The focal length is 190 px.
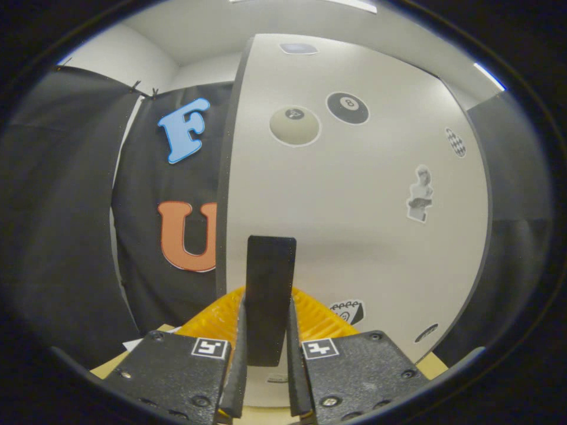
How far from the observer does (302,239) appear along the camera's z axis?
16.1cm

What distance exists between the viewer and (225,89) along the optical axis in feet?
2.827

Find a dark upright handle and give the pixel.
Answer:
[269,295]

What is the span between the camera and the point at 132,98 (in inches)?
28.19

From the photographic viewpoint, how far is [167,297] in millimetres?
727

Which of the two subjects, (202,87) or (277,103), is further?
(202,87)

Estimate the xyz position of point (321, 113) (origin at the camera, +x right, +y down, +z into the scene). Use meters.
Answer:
(0.040, -0.112, 0.166)

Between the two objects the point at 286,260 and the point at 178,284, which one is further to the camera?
the point at 178,284

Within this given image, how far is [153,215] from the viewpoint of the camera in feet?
2.507

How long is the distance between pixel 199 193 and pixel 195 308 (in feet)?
2.033

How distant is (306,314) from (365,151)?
168 millimetres

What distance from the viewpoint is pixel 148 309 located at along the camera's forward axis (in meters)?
0.718

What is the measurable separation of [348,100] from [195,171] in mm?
806

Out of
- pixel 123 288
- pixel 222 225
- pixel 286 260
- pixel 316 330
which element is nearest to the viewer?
pixel 316 330

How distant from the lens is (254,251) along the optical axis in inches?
4.80

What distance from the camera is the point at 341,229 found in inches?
6.52

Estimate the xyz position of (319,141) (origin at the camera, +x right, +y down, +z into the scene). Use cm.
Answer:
(3.4, -7.4, 16.5)

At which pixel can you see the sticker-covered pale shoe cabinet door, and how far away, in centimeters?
(354,224), 16.7 centimeters

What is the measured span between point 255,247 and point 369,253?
111 mm
